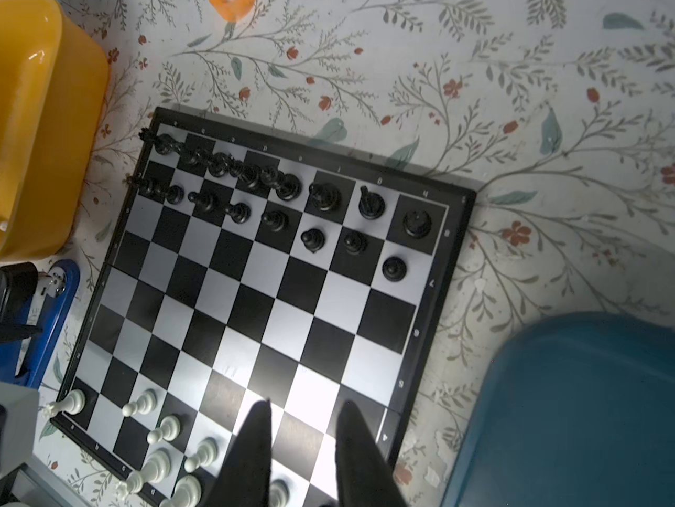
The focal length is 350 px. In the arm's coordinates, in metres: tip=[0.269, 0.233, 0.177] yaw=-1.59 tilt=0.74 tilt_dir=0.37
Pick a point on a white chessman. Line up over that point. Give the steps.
White chessman: at (156, 467)
Spot straight below the gripper: (376, 349)
Error right in the picture ≈ -0.163 m
Error up in the picture ≈ -0.084 m
Picture right, in the arm's axes = (cos(yaw), sin(yaw)) = (cos(-1.59), sin(-1.59)) = (-0.019, -1.000)
Picture up, in the arm's axes = (-sin(yaw), cos(yaw)) = (1.000, -0.019)
Move = error right × picture right + error up × picture up = -0.163 × (-0.019, -1.000) + (-0.084) × (1.000, -0.019) = (-0.081, 0.165) m
Goal = tip + move = (0.269, 0.233) + (-0.081, 0.165) = (0.188, 0.398) m
Length of the move = √((-0.081)² + 0.165²) = 0.184 m
Lined up before the move (within 0.02 m)? 0.184 ≥ 0.02, so no
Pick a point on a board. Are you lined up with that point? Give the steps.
Board: at (226, 318)
Spot straight below the gripper: (376, 349)
Error right in the picture ≈ -0.113 m
Error up in the picture ≈ 0.017 m
Picture right, in the arm's axes = (cos(yaw), sin(yaw)) = (cos(-1.59), sin(-1.59)) = (-0.019, -1.000)
Picture up, in the arm's axes = (-sin(yaw), cos(yaw)) = (1.000, -0.019)
Move = error right × picture right + error up × picture up = -0.113 × (-0.019, -1.000) + 0.017 × (1.000, -0.019) = (0.019, 0.113) m
Goal = tip + move = (0.269, 0.233) + (0.019, 0.113) = (0.288, 0.346) m
Length of the move = √(0.019² + 0.113²) = 0.115 m
Lined up (within 0.02 m)? 0.115 ≥ 0.02, so no
